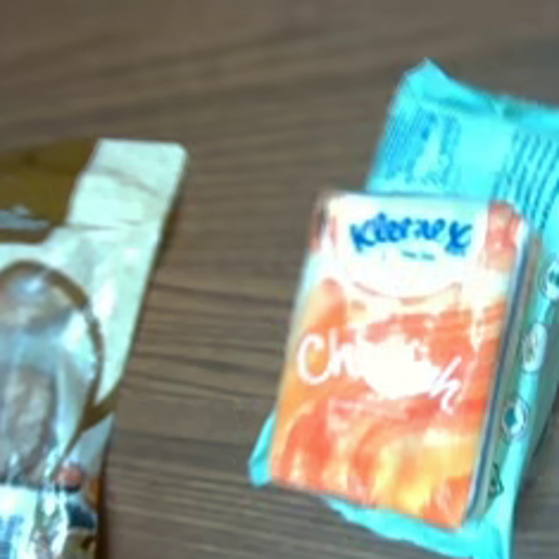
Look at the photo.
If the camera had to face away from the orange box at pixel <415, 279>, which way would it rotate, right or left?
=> left
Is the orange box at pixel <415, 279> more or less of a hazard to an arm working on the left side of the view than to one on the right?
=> less
